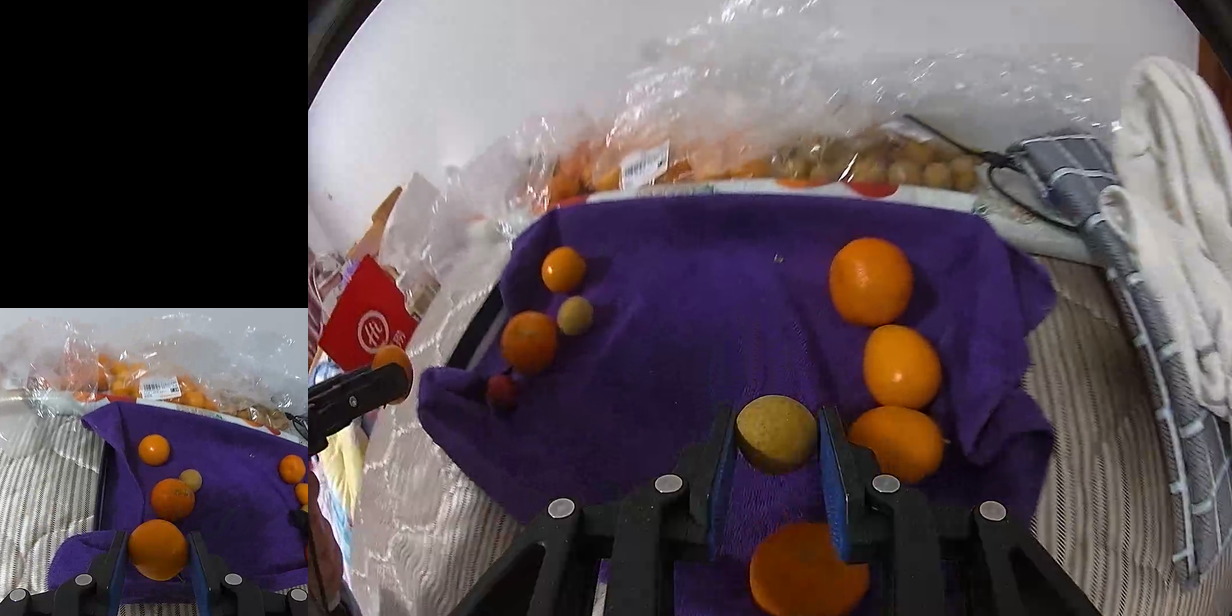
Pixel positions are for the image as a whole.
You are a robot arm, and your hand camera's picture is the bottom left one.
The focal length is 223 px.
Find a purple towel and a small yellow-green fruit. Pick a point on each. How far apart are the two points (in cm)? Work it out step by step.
Purple towel: at (233, 483), depth ≈ 26.1 cm
Small yellow-green fruit: at (191, 479), depth ≈ 22.4 cm
Gap in the image plane ≈ 5.9 cm
Depth gap = 26.1 − 22.4 = 3.7 cm
Straight-line distance = √(gap in the image plane² + depth gap²) = √(5.9² + 3.7²) = 7.0 cm
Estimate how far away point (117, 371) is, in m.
0.29
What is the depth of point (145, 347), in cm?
28.9
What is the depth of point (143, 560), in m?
0.10
